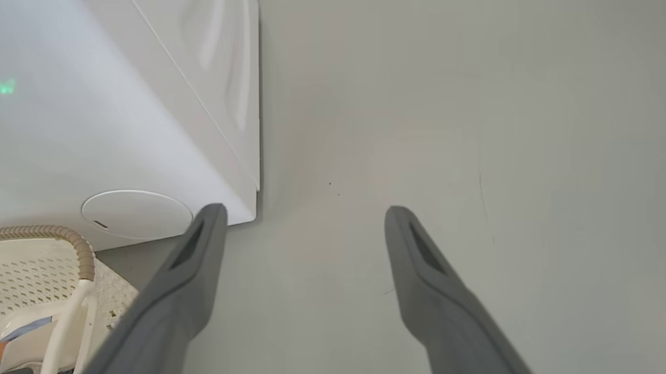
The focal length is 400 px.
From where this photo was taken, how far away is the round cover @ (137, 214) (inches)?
~14.9 inches
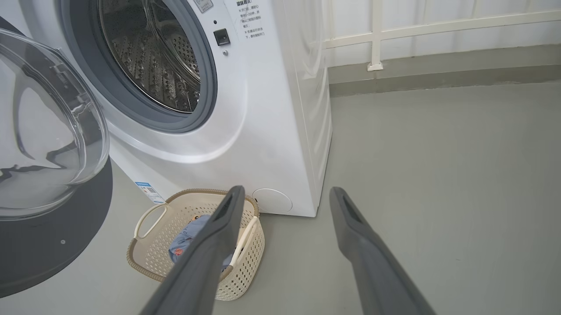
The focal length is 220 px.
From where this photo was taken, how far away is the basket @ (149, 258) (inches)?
~18.9 inches
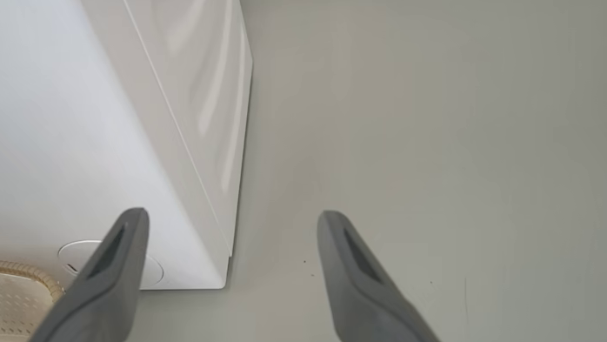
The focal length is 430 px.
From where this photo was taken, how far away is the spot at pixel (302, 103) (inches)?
~24.5 inches
